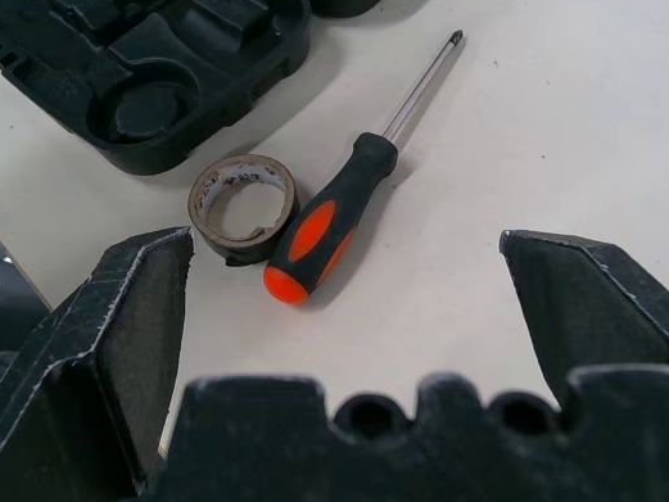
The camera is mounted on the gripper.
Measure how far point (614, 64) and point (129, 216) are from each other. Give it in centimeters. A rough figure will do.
27cm
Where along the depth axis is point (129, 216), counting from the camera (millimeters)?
250mm
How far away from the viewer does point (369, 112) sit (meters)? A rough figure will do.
0.27m
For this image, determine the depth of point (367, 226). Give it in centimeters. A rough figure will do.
24cm
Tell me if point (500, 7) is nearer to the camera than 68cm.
yes
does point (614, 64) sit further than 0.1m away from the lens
yes
